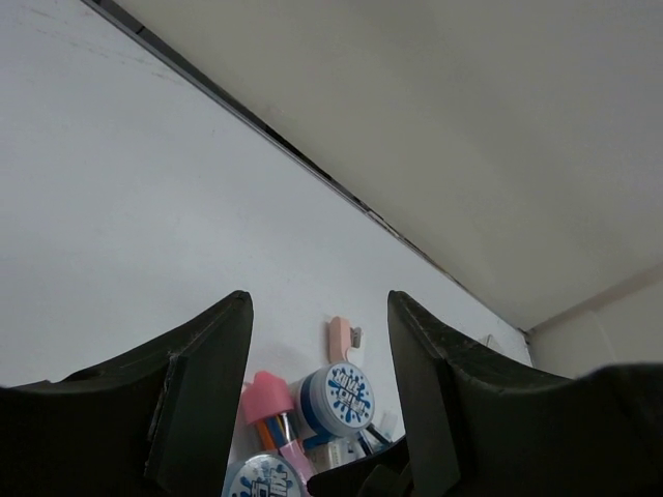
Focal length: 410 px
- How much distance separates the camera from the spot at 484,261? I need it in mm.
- 830 millimetres
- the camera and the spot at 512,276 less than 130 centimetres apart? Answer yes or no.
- yes
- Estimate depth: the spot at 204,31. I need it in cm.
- 54.3 centimetres
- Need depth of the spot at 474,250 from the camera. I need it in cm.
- 81.0 centimetres
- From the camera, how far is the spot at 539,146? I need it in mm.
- 650 millimetres
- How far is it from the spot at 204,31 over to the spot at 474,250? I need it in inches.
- 23.8 inches
